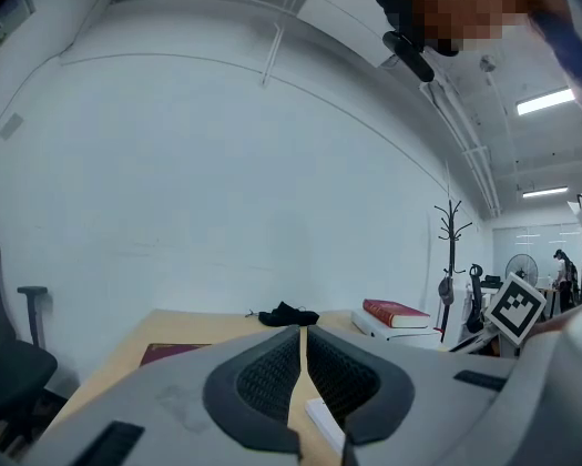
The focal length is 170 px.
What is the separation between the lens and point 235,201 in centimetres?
71.2

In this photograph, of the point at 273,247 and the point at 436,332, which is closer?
the point at 436,332

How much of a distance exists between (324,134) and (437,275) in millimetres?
1814

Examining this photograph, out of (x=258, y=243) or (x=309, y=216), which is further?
(x=309, y=216)

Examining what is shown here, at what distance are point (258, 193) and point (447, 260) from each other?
7.496 ft

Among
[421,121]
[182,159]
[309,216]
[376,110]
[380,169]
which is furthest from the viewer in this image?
[421,121]

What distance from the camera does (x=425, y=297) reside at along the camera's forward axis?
4.230 feet

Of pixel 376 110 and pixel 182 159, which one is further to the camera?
pixel 376 110

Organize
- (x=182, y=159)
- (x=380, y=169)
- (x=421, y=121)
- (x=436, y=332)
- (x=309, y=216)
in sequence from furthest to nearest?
(x=421, y=121) > (x=380, y=169) > (x=309, y=216) > (x=182, y=159) > (x=436, y=332)

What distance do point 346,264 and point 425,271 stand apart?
1050 millimetres

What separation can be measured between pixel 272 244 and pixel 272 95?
0.854m

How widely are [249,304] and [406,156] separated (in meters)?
1.763

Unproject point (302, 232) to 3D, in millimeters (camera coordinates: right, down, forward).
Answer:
(54, -3, 822)

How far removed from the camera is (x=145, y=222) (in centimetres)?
56.0

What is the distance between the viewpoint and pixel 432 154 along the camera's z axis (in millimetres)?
1655

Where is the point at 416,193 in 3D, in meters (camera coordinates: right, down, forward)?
(1.164, -0.387, 1.327)

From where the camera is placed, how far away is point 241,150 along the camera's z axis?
740 millimetres

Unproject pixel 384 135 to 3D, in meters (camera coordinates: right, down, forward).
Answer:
(0.780, -0.842, 1.214)

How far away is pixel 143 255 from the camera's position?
1.786ft

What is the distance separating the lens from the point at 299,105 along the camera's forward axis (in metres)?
0.898

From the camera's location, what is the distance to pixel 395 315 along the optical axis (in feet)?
1.526

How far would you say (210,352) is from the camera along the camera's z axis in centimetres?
6.7

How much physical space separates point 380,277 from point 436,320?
132.2 cm
